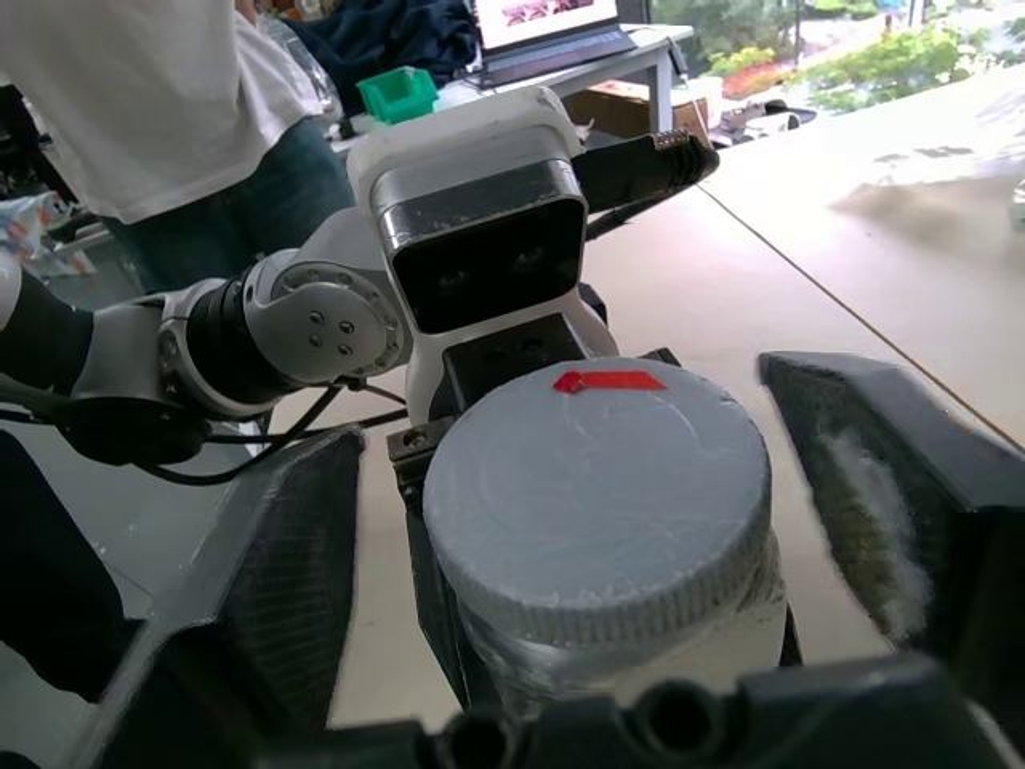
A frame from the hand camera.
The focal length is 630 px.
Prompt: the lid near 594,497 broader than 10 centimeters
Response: No.

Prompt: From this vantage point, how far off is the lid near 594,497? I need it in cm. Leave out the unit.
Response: 8.2

